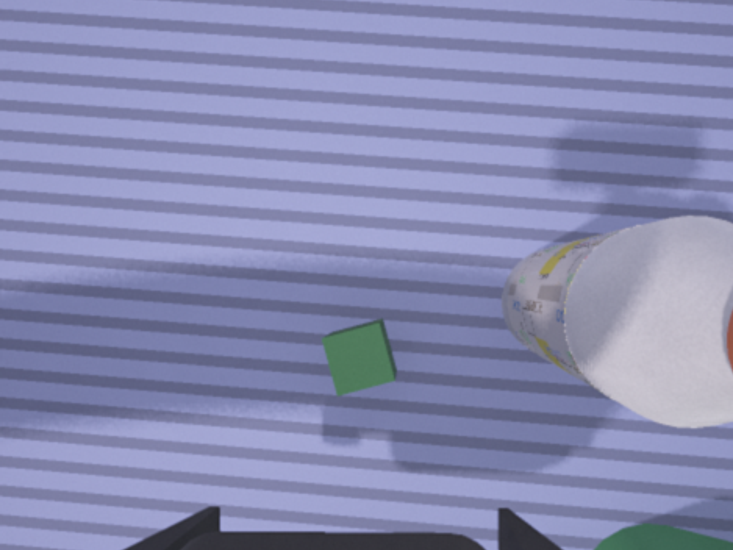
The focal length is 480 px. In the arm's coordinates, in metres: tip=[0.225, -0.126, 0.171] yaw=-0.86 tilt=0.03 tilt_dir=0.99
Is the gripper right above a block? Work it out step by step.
Block: at (360, 357)
Where the gripper would land: (374, 452)
Error right in the picture ≈ -0.005 m
Error up in the picture ≈ 0.053 m
Picture right, in the arm's axes = (cos(yaw), sin(yaw)) = (cos(-0.86), sin(-0.86)) = (0.652, -0.758)
Picture up, in the arm's axes = (-sin(yaw), cos(yaw)) = (0.758, 0.652)
Move = error right × picture right + error up × picture up = -0.005 × (0.652, -0.758) + 0.053 × (0.758, 0.652) = (0.037, 0.038) m
Target = tip + move = (0.225, -0.126) + (0.037, 0.038) = (0.262, -0.088) m
Distance to move = √(0.037² + 0.038²) = 0.053 m
Lined up (within 0.02 m)? 0.053 ≥ 0.02, so no
